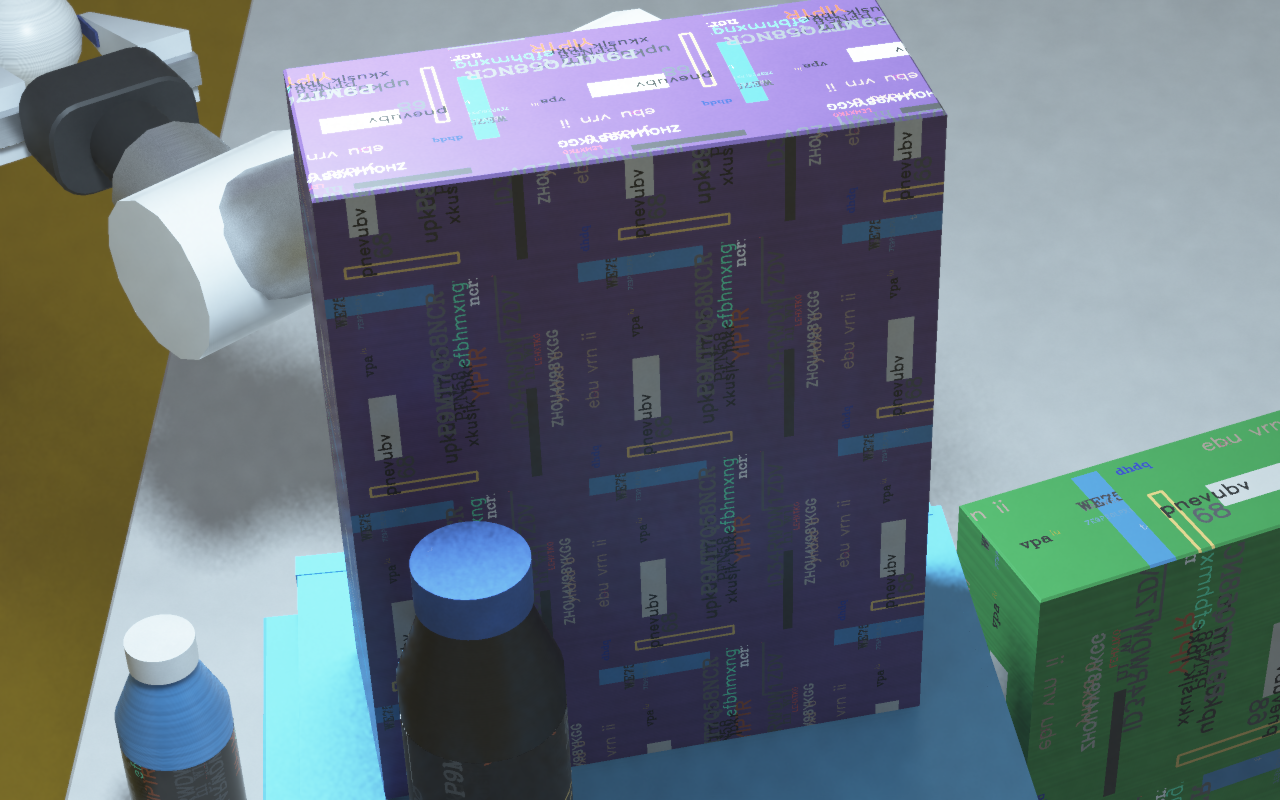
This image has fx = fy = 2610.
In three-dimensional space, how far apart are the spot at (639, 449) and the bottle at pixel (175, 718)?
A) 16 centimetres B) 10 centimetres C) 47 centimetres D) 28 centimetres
C)
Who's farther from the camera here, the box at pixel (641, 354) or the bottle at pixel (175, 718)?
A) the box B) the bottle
B)
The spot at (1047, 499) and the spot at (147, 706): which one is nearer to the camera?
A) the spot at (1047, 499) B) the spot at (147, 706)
A)
